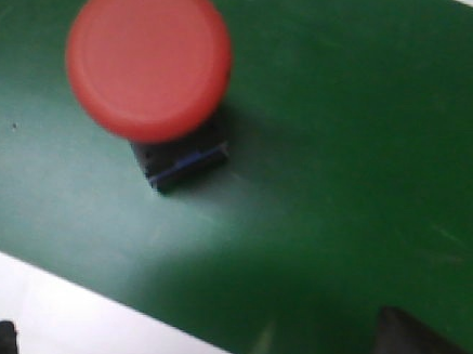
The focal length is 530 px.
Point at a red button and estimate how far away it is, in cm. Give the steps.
Position in the image: (148, 52)
Opposite edges: (80, 11), (218, 103)
Apparent size = sqrt((218 - 80)^2 + (103 - 11)^2) = 166 px
Actual size ≈ 3.4 cm
Depth = focal length * actual size / apparent size = 530 * 3.4 / 166 = 10.9 cm
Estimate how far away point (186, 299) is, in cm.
19.0
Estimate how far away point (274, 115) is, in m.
0.195
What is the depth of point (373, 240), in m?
0.190
